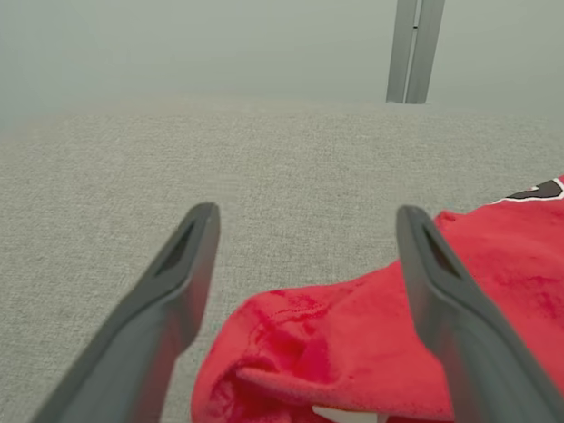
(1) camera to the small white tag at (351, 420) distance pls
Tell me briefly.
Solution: 18 centimetres.
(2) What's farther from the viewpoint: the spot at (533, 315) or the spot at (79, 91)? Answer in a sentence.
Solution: The spot at (79, 91) is further away.
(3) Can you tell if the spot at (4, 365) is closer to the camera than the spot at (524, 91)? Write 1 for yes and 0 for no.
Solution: 1
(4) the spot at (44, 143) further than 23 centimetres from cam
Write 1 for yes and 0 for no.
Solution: 1
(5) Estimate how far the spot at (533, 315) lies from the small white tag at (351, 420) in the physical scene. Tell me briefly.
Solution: Somewhere around 10 centimetres.
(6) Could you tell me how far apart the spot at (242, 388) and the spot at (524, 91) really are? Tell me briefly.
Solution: About 81 centimetres, straight-line.
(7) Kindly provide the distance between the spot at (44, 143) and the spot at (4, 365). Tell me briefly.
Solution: 25 centimetres or so.
